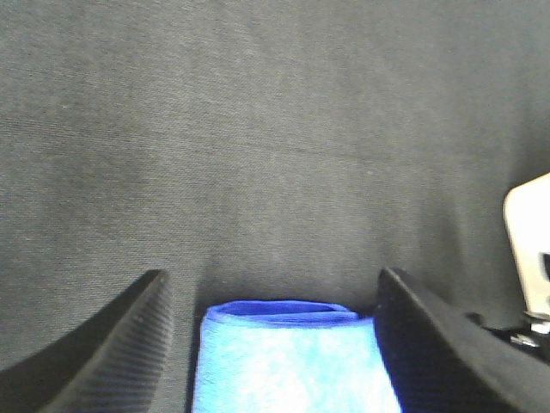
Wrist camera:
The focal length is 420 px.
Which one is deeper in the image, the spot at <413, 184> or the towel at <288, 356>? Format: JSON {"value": "spot at <413, 184>"}
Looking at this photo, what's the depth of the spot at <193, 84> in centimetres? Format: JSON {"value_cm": 30.6}
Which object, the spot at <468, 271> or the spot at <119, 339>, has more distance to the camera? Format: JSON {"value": "spot at <468, 271>"}
